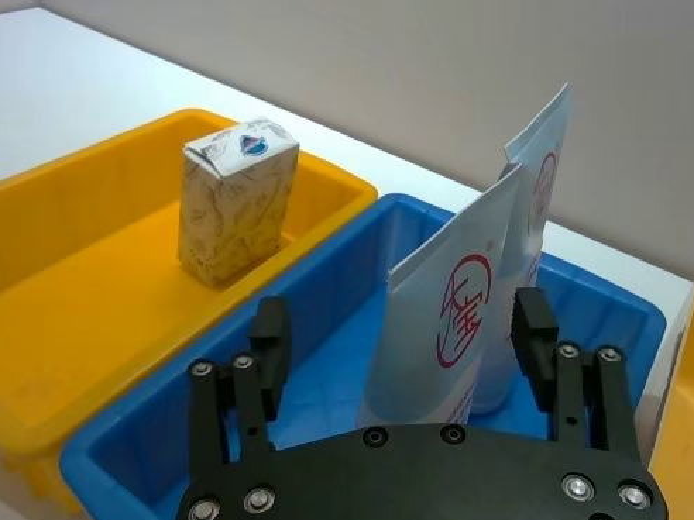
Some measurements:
<question>Does the surface at [112, 23] fall at a range of less than 500 millimeters from the camera? Reply YES or NO.</question>
<answer>NO.</answer>
<question>Does the surface at [453, 158] fall at a range of less than 240 millimeters from the camera? Reply YES or NO.</question>
<answer>NO.</answer>
<question>Does the surface at [296, 183] fall at a range of less than 300 millimeters from the camera? Reply YES or NO.</question>
<answer>NO.</answer>
<question>Does the surface at [10, 66] fall at a range of less than 250 millimeters from the camera? Reply YES or NO.</question>
<answer>NO.</answer>
<question>Does the surface at [298, 171] fall at a range of less than 180 millimeters from the camera? Reply YES or NO.</question>
<answer>NO.</answer>
<question>Does the surface at [387, 202] fall at a range of less than 500 millimeters from the camera? Reply YES or NO.</question>
<answer>YES.</answer>
